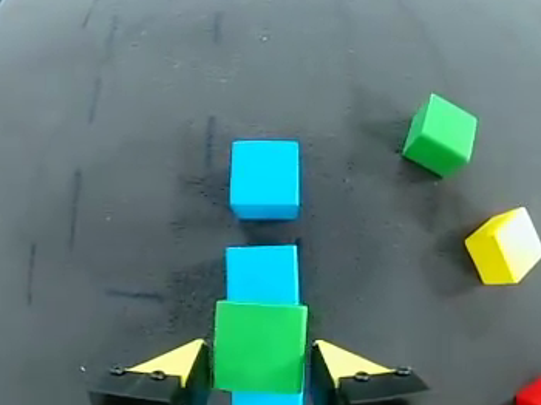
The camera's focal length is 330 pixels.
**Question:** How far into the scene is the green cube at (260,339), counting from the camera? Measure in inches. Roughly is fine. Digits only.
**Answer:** 4

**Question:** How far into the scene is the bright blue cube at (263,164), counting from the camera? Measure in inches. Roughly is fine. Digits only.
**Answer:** 6

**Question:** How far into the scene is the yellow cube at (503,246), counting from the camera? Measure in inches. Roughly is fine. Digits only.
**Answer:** 5

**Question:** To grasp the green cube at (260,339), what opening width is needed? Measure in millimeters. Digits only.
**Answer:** 28

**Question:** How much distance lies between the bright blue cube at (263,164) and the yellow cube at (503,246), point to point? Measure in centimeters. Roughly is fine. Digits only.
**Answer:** 13

